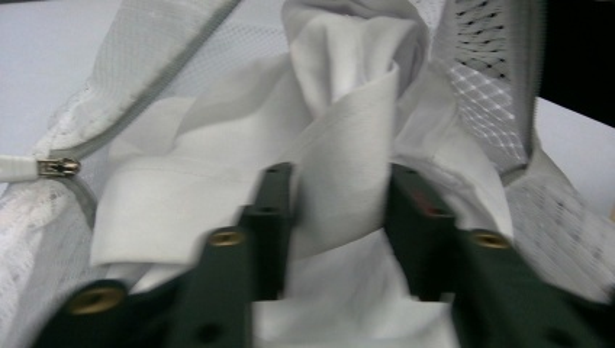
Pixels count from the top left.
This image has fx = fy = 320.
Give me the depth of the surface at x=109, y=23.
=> Roughly 31.0 centimetres.
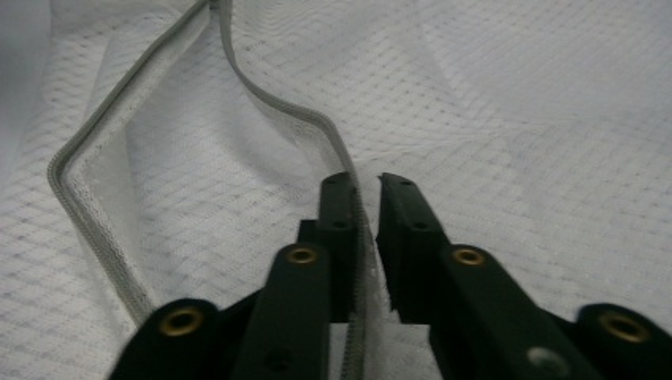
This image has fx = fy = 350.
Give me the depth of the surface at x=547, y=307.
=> Roughly 11.2 centimetres.
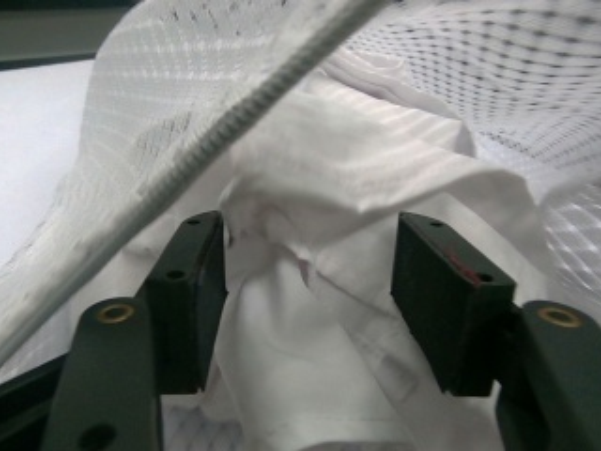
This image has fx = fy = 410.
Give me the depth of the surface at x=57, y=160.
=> Roughly 22.9 centimetres.
